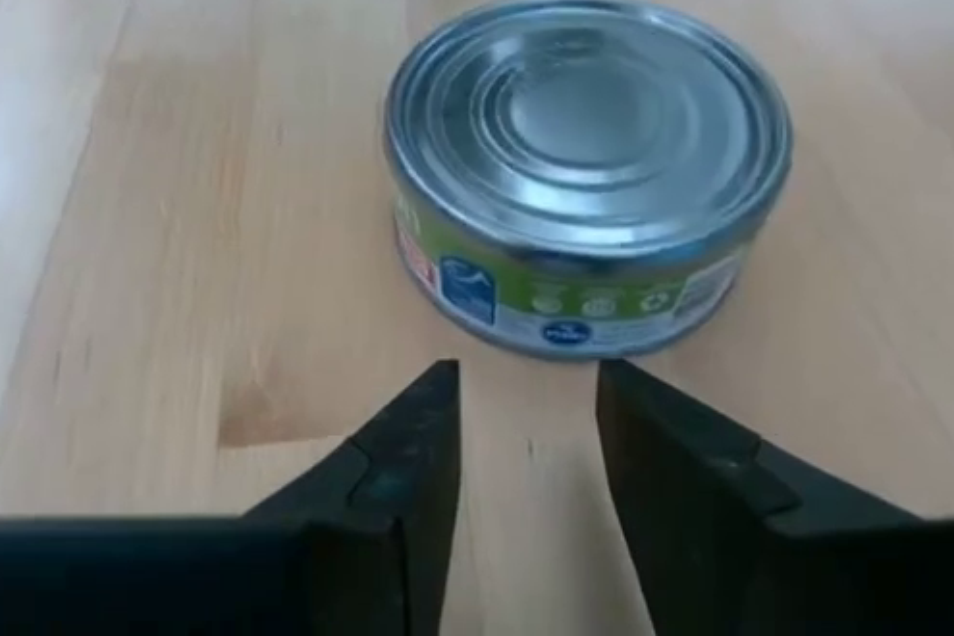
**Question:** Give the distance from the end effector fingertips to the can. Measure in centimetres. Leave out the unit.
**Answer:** 4.4

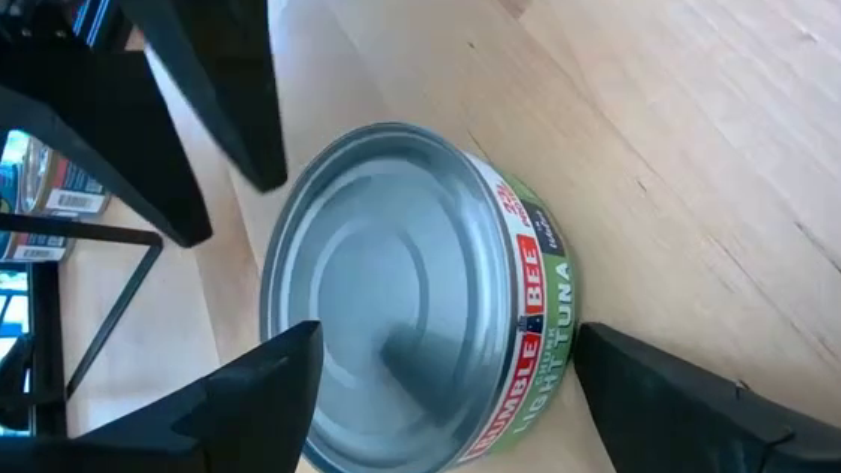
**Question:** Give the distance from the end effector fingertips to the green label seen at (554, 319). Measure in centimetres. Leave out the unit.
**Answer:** 2.4

